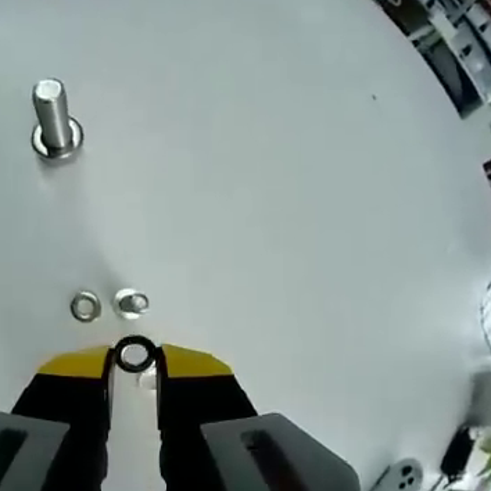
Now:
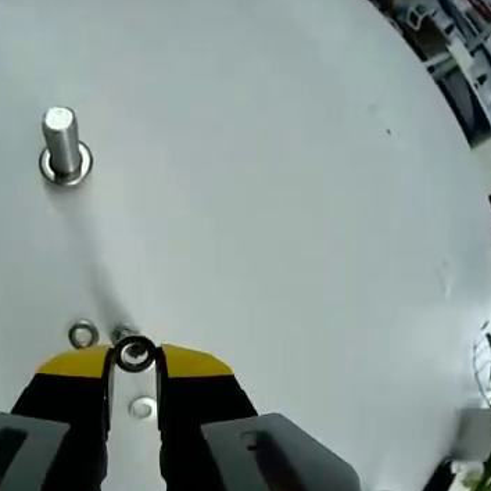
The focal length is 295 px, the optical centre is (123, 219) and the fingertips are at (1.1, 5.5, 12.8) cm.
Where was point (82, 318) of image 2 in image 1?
[83, 289]
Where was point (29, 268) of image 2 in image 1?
[27, 244]
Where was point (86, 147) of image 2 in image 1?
[76, 122]
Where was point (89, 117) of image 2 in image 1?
[79, 99]
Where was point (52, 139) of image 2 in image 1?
[42, 111]
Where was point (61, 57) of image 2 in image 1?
[46, 44]
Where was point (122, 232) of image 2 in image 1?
[117, 202]
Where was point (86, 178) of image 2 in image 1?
[78, 151]
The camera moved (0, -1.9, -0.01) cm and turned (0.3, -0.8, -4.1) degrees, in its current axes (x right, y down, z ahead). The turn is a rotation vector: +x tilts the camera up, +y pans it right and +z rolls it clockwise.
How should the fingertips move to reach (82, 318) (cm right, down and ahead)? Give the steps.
In image 1: (83, 289)
Lens distortion: too large to triangulate
Depth by eye ~ 17.9 cm
Right of the camera ~ -2.6 cm
Down from the camera ~ 6.3 cm
Offset = (right, down, depth) - fingertips = (-2.6, 6.3, 17.9) - (1.1, 5.5, 12.8) = (-3.7, 0.8, 5.1) cm
Would closing now pinch that exact spot? no
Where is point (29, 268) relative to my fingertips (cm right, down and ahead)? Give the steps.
In image 1: (27, 244)
Lens distortion: small
Corrected for the turn = (27, 244) rotated by (-0.3, 0.8, 4.1) degrees = (30, 239)
Parallax in y = 239 - 268 = -29 px
Pixels from centre = 239 - 219 = 20 px
Depth = (focal length * move down - pixels from centre * move ahead) / parallax = (295 * (-1.9) - 20 * (-0.01)) / (-29) = (-560.5 - (-0.2)) / (-29) = -560.3 / (-29) = 19.3 cm
Right of the camera ~ -6.4 cm
Down from the camera ~ 3.3 cm
Offset = (right, down, depth) - fingertips = (-6.4, 3.3, 19.3) - (1.1, 5.5, 12.8) = (-7.5, -2.2, 6.5) cm
Would closing now pinch that exact spot? no
